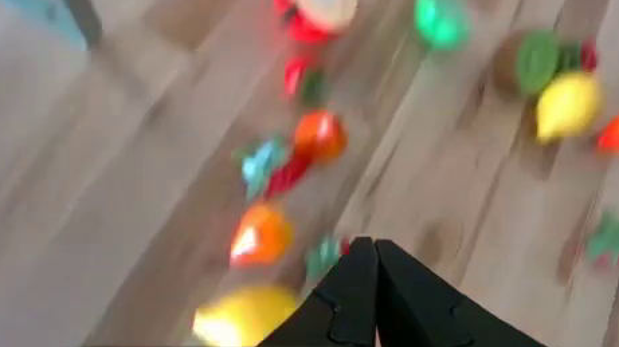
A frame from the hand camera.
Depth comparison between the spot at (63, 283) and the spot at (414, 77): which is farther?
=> spot at (414, 77)
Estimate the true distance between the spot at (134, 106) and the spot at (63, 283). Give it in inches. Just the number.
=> 4.1
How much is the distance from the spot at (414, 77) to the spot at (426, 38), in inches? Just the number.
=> 1.4
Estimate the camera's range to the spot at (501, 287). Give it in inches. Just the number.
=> 11.5
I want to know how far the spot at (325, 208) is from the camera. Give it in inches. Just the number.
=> 10.8
